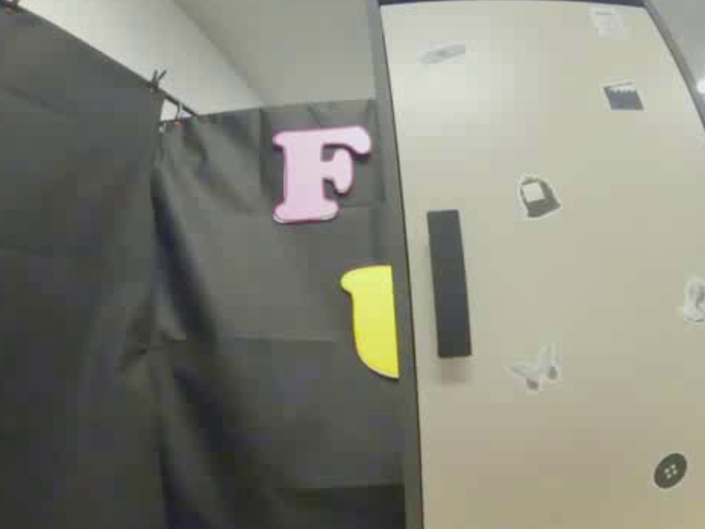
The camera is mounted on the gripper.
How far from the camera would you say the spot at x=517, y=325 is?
around 44.5cm
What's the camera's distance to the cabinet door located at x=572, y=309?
around 43.9cm
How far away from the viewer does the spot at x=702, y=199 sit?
around 43.2cm
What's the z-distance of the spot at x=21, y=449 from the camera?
around 78.6cm
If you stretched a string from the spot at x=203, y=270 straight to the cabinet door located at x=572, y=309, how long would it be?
around 122.0cm
